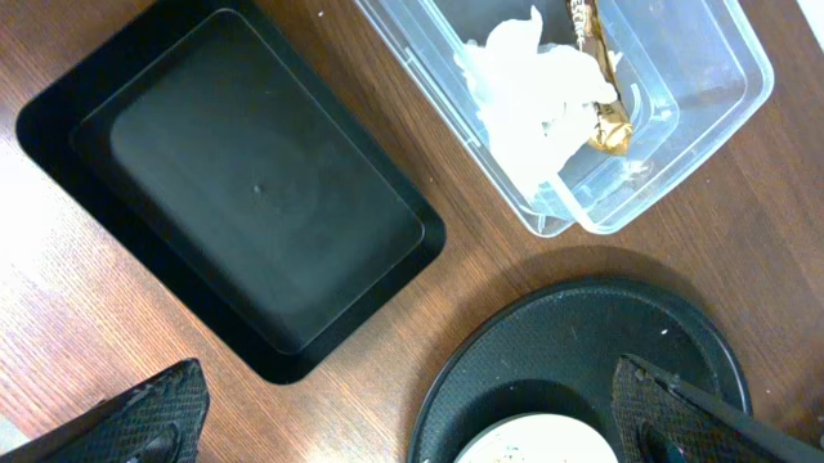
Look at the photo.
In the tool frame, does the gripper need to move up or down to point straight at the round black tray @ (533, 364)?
down
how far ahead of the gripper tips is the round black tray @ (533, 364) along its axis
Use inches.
9.1
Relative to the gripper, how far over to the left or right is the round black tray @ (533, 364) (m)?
right 0.115
